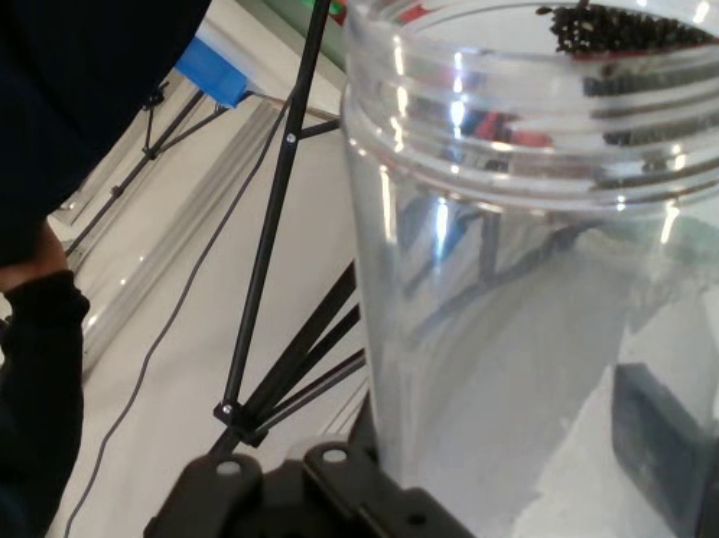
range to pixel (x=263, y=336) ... 71.2 inches
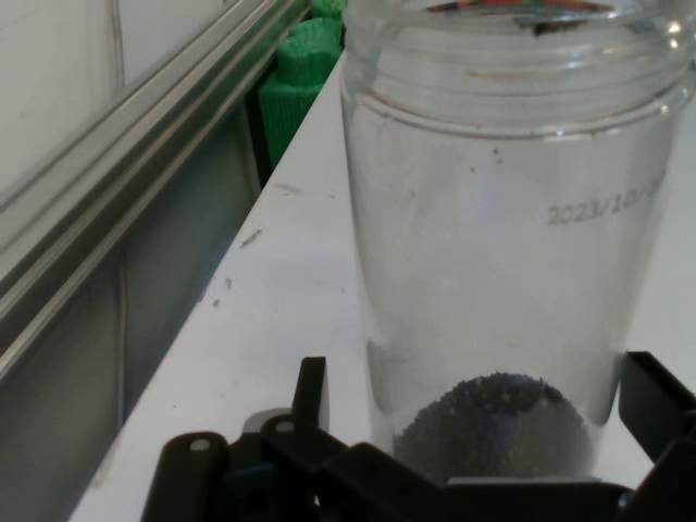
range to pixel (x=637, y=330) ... 11.5 inches
